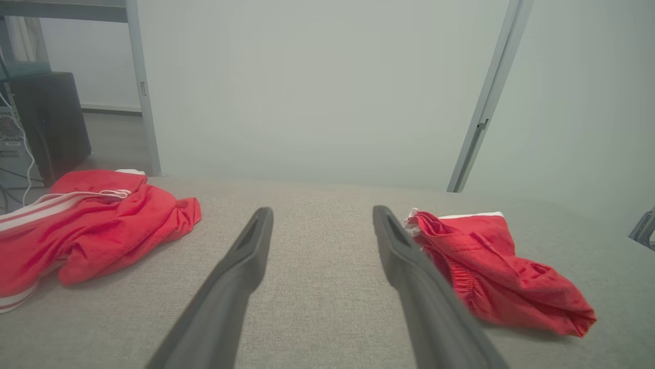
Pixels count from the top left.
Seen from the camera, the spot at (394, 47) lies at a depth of 0.655 metres.
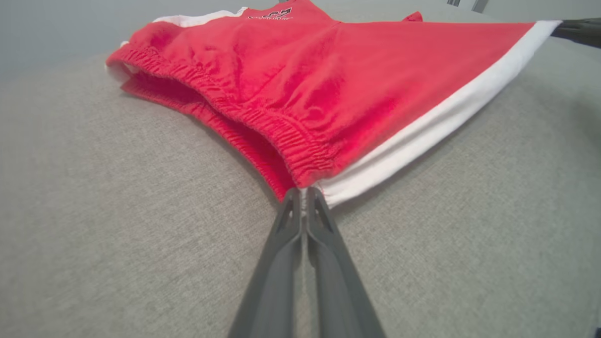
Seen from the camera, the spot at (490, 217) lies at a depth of 0.143 metres.
